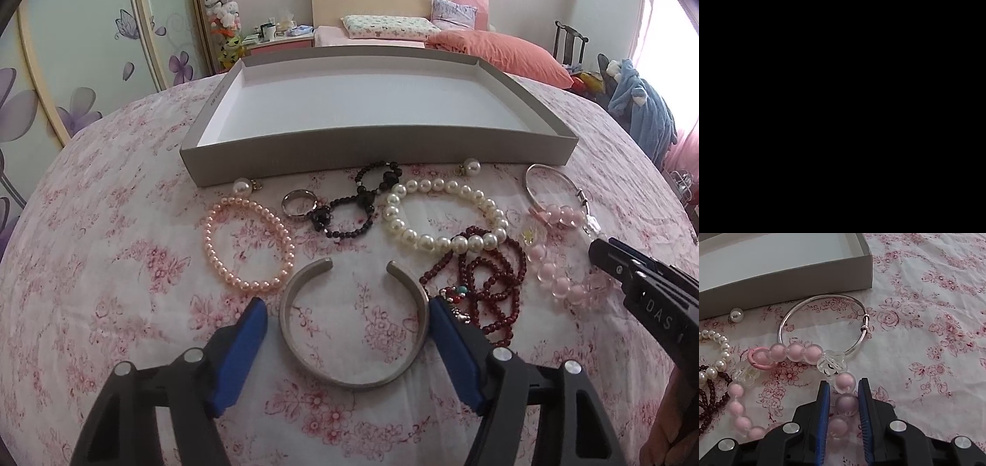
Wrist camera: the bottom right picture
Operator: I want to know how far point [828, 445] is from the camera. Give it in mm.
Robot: 114
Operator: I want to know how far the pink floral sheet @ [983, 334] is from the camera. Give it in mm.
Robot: 145
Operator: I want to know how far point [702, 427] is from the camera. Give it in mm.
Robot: 121
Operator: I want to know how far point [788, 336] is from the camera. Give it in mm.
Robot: 164
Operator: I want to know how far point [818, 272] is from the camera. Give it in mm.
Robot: 163
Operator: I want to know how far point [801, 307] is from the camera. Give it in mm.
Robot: 181
